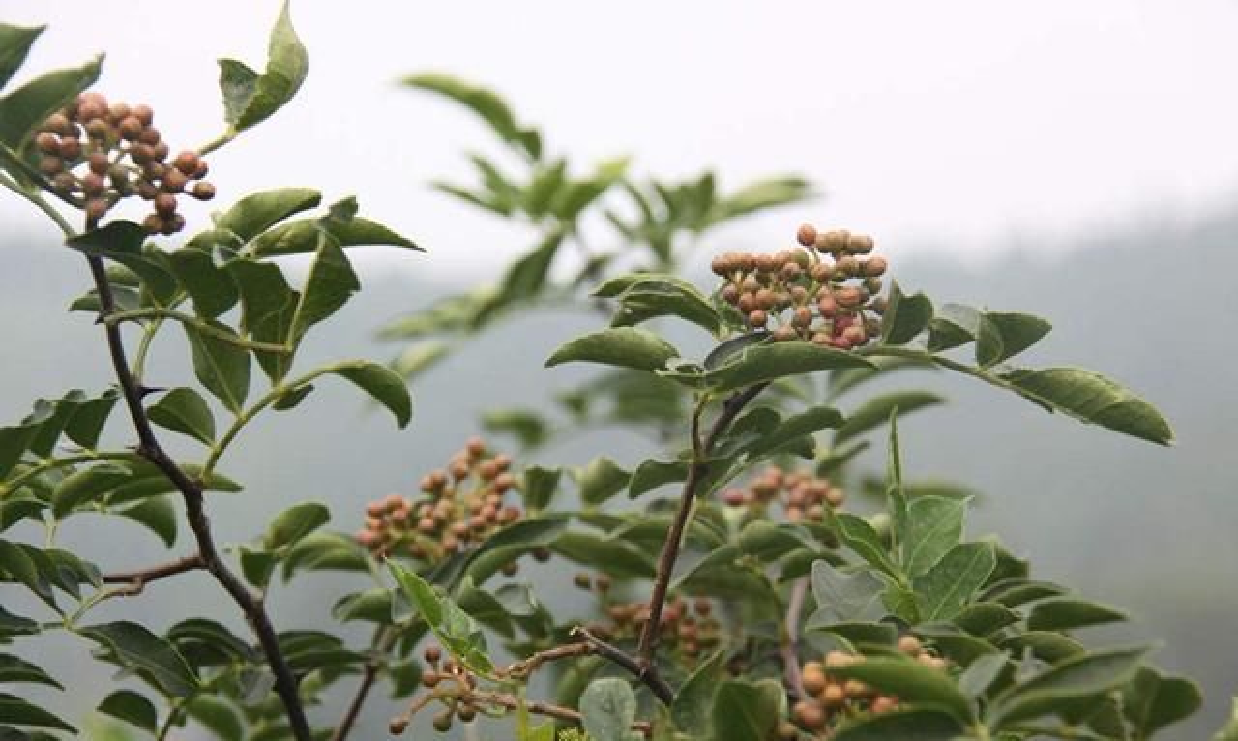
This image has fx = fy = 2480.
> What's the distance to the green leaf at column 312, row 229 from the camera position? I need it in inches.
22.5 inches
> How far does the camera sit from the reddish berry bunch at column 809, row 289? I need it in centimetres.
57.0 centimetres
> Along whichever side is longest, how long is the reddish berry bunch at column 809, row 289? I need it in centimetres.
3.7 centimetres
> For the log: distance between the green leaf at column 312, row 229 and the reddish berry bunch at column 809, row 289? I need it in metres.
0.115 metres
